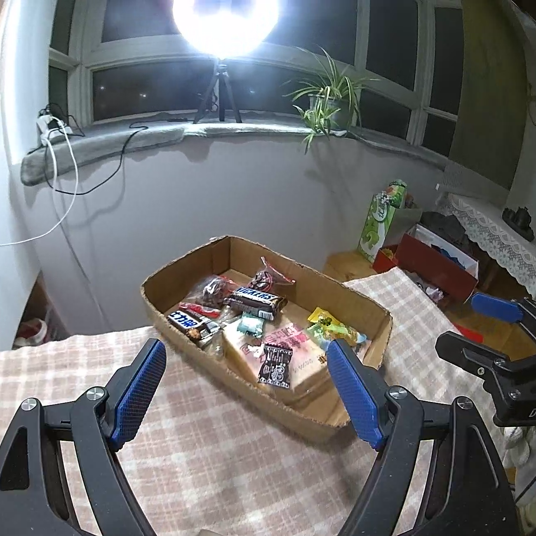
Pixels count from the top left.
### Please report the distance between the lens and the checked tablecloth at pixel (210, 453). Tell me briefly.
About 186 millimetres.

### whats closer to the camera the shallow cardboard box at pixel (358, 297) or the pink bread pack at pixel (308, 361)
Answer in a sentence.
The closer one is the pink bread pack.

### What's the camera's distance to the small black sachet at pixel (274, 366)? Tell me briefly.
Depth: 205 millimetres.

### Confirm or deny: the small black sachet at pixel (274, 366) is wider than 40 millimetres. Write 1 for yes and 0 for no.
0

